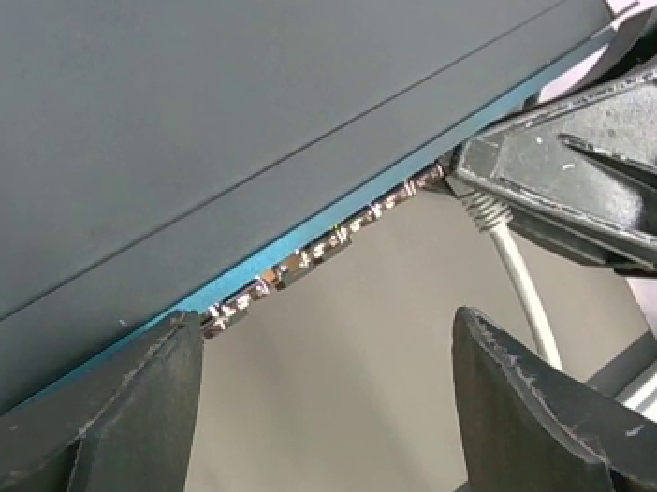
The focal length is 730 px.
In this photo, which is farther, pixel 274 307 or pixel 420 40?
pixel 274 307

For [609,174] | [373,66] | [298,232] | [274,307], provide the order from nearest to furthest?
1. [298,232]
2. [373,66]
3. [609,174]
4. [274,307]

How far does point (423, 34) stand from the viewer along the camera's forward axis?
216 mm

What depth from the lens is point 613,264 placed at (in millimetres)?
262

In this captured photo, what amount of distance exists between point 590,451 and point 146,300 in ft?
0.346

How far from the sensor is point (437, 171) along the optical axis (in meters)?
0.218

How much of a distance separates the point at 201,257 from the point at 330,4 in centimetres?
8.3

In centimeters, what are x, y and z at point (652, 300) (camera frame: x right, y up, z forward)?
(33.9, -5.7, 76.8)

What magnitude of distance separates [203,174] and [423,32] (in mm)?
87

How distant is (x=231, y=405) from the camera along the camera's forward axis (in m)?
0.498

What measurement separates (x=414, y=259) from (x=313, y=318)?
0.369ft

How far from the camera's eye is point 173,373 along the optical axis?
12.2 centimetres

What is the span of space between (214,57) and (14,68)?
0.155 ft

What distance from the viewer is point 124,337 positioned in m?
0.154

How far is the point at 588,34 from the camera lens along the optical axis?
0.253 metres

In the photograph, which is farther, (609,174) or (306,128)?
(609,174)

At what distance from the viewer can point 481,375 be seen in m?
0.121

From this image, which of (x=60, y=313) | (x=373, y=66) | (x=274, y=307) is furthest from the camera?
(x=274, y=307)

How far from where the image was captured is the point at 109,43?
0.168 metres

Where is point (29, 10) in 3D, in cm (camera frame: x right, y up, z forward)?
(-6.7, 5.3, 16.1)

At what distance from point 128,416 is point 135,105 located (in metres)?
0.092

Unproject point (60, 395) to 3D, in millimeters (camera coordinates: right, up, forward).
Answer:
(-36, -20, 98)
